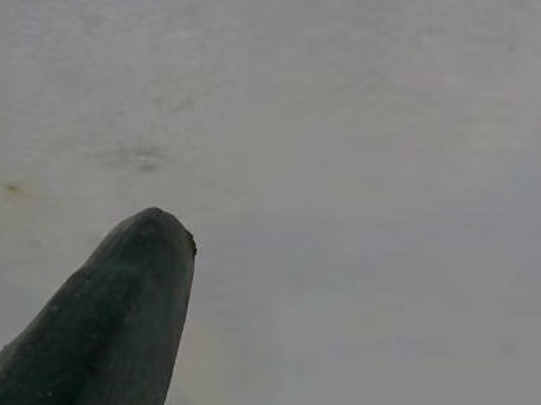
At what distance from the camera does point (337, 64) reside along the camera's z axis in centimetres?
22.4

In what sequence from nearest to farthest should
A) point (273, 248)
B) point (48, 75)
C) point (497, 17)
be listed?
point (497, 17), point (48, 75), point (273, 248)

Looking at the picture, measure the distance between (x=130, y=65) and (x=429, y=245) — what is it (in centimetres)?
16.6

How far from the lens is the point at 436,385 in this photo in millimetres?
371

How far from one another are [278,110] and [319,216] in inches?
2.52

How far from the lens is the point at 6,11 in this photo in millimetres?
236

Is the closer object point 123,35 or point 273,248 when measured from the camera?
point 123,35

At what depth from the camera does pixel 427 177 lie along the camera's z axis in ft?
0.828

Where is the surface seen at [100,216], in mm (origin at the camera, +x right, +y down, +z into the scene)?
(-91, 8, 312)

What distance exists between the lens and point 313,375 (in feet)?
1.274

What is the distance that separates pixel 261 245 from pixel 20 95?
13.4 cm

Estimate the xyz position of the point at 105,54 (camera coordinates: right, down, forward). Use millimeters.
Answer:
(-67, -61, 241)

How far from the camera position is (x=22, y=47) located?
0.806 ft

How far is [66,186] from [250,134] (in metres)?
0.107

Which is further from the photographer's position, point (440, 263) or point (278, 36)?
point (440, 263)

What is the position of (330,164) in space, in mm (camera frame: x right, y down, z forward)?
(28, -17, 258)

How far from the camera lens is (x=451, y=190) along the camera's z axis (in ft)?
0.837

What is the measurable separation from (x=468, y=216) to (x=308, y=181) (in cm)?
7.9

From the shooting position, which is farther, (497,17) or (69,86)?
(69,86)

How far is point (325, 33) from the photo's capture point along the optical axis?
21.6 cm

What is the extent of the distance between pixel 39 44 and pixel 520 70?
19.5 cm

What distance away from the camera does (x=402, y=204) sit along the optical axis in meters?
0.267

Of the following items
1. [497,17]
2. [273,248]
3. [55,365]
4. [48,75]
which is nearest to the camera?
[55,365]
